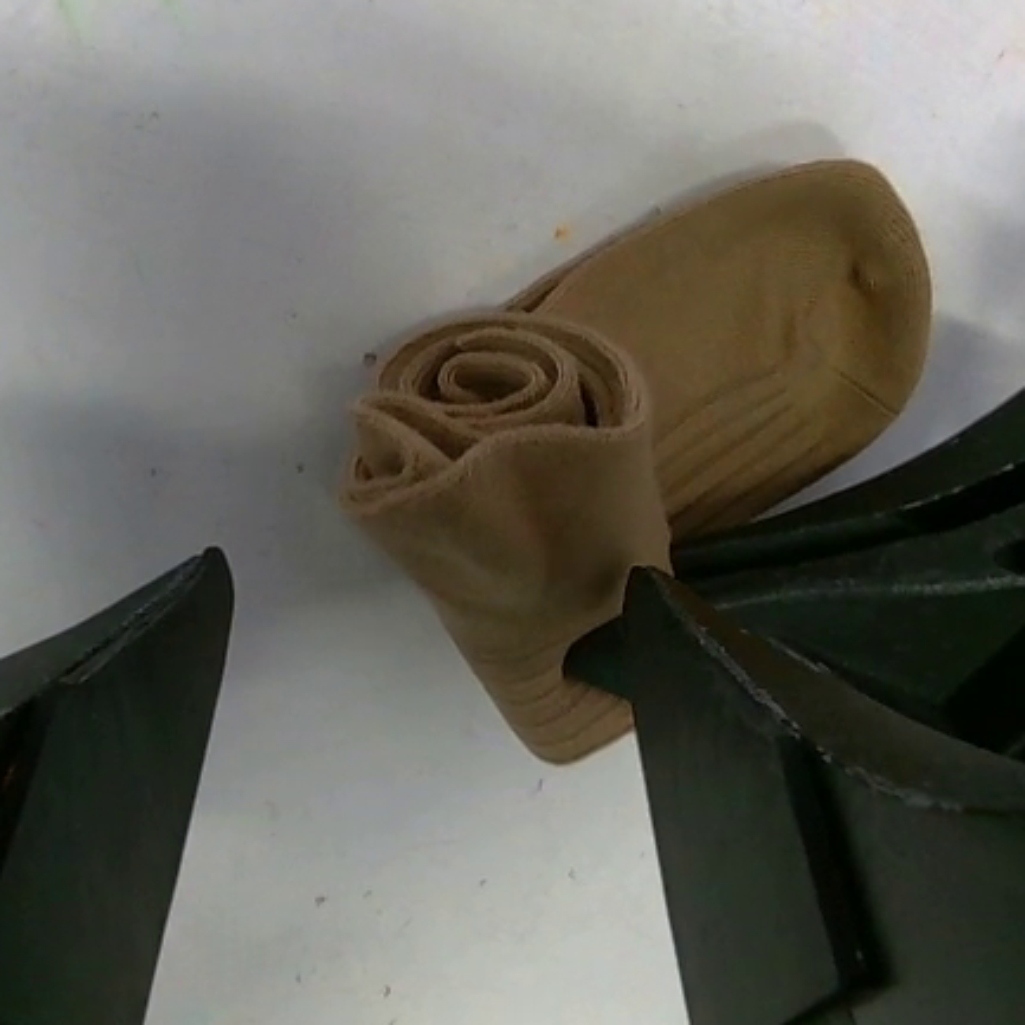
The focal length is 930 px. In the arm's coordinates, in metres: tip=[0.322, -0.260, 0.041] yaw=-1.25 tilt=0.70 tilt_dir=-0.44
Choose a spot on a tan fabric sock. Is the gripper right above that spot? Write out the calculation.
Tan fabric sock: pixel (500, 476)
Spot straight below the gripper: (426, 582)
Error right in the picture ~ 0.009 m
Error up in the picture ~ 0.020 m
Picture right, in the arm's axes = (cos(yaw), sin(yaw)) = (cos(-1.25), sin(-1.25)) = (0.315, -0.949)
Picture up, in the arm's axes = (-sin(yaw), cos(yaw)) = (0.949, 0.315)
Move = error right * picture right + error up * picture up = 0.009 * (0.315, -0.949) + 0.020 * (0.949, 0.315) = (0.022, -0.002) m
Goal = tip + move = (0.322, -0.260) + (0.022, -0.002) = (0.344, -0.262) m
Length of the move = sqrt(0.022**2 + (-0.002)**2) = 0.022 m
Lined up (within 0.02 m)? 0.022 >= 0.02, so no
